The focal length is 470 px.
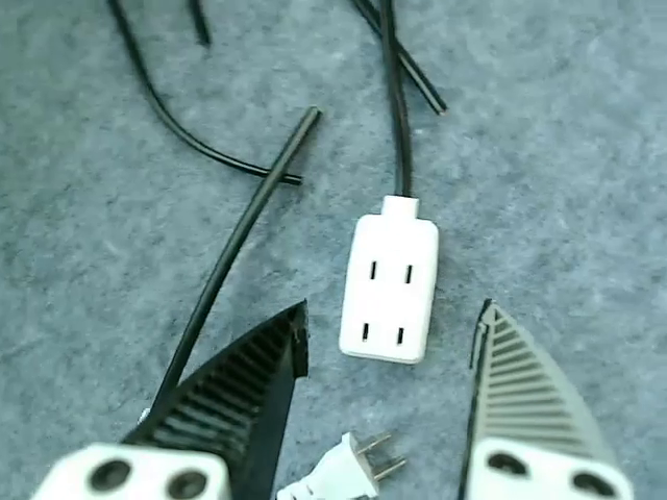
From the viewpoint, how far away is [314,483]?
184mm

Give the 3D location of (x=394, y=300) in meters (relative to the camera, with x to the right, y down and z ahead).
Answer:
(0.021, 0.017, 0.160)

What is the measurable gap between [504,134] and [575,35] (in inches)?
1.59

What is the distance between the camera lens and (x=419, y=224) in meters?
0.159

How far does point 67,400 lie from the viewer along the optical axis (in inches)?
7.73

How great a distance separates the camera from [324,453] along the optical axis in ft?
0.629

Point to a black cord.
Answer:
(398, 115)

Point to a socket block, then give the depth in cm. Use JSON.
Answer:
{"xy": [387, 288], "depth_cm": 16.0}

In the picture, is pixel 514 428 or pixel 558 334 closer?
pixel 514 428

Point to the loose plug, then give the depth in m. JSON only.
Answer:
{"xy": [348, 466], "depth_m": 0.180}

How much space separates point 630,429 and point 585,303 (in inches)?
2.12

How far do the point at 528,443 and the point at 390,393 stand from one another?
111mm

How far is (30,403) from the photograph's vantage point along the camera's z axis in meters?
0.198

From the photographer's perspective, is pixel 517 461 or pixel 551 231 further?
pixel 551 231

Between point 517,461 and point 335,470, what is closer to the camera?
point 517,461

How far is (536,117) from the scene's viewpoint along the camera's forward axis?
0.551 feet

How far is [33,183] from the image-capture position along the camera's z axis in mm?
185

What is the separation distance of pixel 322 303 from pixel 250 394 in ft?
0.287

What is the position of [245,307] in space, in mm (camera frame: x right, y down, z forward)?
(-35, 23, 185)

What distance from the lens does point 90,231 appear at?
0.610ft
